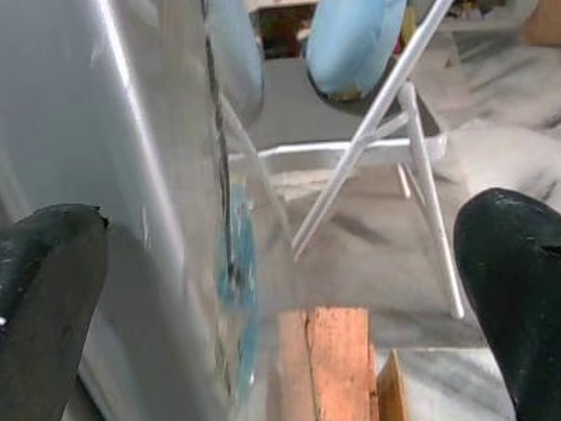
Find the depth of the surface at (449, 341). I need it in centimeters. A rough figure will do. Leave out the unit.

108

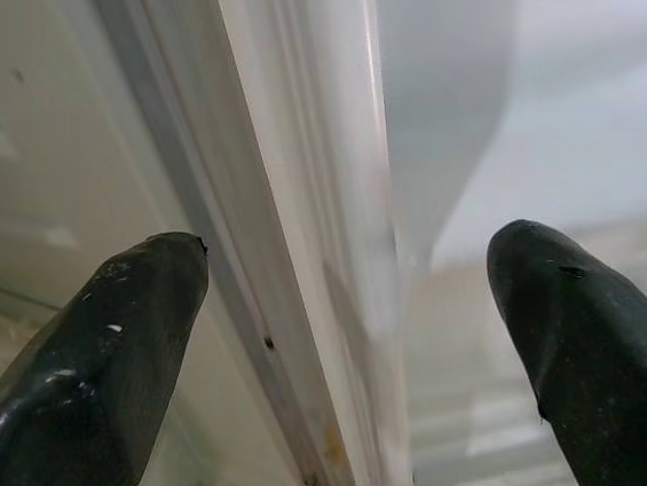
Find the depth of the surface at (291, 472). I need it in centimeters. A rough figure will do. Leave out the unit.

42

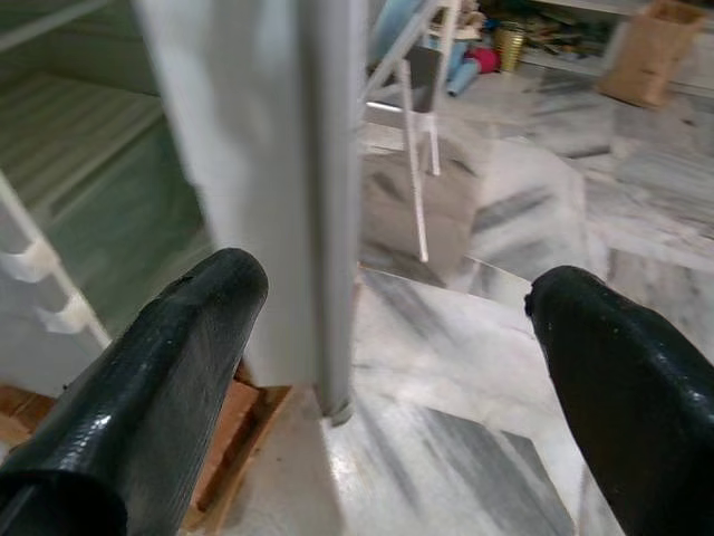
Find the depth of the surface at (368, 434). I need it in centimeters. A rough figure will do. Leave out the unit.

88

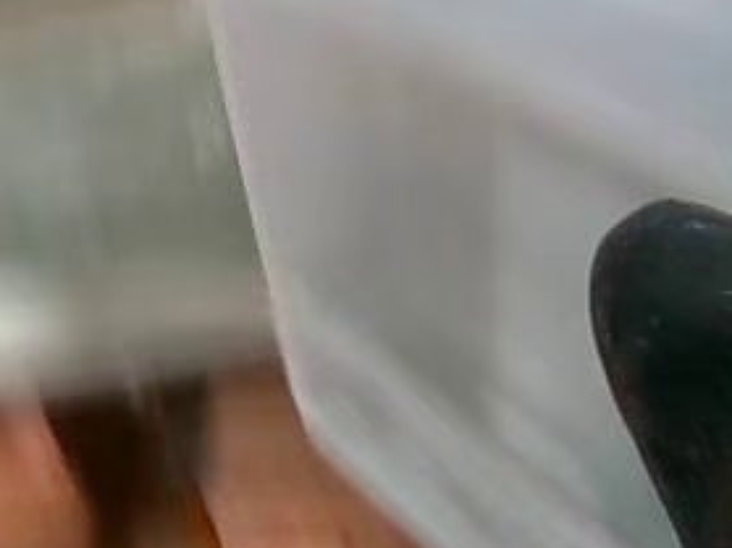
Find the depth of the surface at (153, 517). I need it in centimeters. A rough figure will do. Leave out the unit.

92

